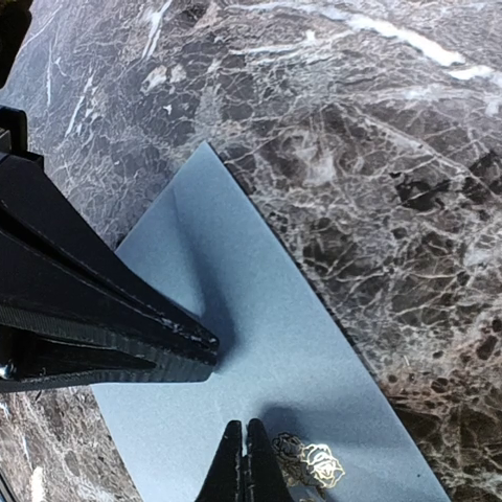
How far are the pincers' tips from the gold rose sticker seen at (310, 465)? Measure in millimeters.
21 mm from the fingertips.
